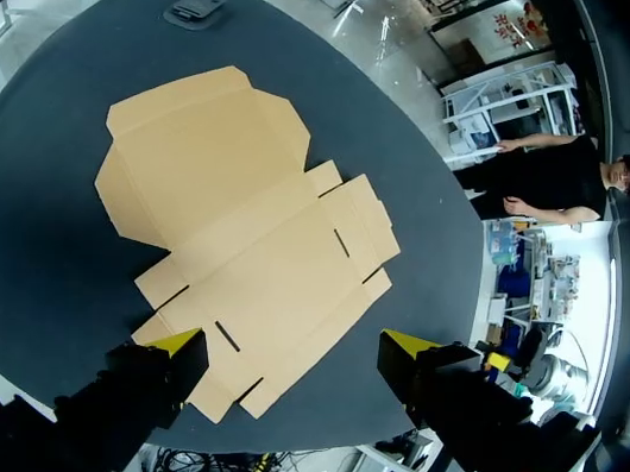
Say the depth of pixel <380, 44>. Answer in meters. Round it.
1.95

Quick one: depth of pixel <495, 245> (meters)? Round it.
3.01

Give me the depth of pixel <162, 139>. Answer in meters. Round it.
0.22

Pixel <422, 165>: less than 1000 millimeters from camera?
yes

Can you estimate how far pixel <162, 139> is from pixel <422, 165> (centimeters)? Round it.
50

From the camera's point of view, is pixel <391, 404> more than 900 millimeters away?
no

